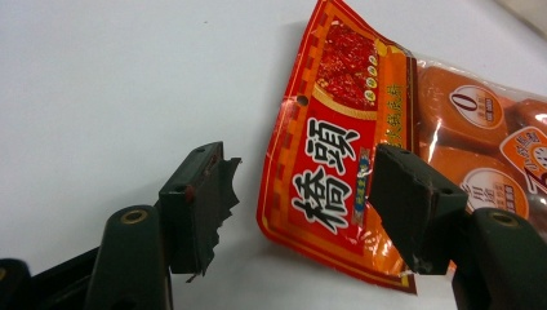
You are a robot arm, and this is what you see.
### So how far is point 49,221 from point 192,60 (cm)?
12.8 cm.

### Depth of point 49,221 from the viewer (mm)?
136 mm.

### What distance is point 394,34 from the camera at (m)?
0.247 m.

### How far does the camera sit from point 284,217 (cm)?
13.1 cm.

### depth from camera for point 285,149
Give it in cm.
16.0 cm.

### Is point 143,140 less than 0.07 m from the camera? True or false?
False.

